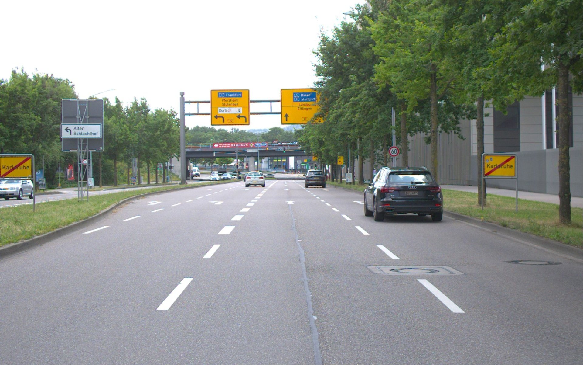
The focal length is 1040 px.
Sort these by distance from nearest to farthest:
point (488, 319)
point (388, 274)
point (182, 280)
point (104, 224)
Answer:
point (488, 319), point (182, 280), point (388, 274), point (104, 224)

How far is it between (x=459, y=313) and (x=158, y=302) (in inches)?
125

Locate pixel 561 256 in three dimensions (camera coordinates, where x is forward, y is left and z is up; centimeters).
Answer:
(1693, -443, -126)

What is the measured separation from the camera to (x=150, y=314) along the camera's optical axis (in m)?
10.3

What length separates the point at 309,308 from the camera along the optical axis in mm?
10679

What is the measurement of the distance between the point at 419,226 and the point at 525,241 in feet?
15.1

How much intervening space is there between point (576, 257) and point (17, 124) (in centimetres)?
6108

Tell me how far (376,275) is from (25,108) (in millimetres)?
63404

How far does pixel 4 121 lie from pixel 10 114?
166cm

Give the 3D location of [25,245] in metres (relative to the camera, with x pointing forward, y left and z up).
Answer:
(17.17, 4.35, -1.10)

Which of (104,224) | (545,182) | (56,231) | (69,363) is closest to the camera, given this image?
(69,363)

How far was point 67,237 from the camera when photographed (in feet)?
67.4

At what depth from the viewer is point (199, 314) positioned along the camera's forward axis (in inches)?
403

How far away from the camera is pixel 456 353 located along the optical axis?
8.30m

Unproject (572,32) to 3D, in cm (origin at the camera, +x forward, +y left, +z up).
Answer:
(2294, -623, 320)

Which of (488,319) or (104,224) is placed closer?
(488,319)

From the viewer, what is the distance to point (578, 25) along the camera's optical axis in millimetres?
23014

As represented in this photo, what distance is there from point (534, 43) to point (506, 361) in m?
16.3

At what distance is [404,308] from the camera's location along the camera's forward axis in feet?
35.6

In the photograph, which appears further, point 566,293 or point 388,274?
point 388,274

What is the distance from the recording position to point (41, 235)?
18.6m

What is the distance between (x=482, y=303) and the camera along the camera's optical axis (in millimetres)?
11173

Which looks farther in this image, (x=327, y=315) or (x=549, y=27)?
(x=549, y=27)
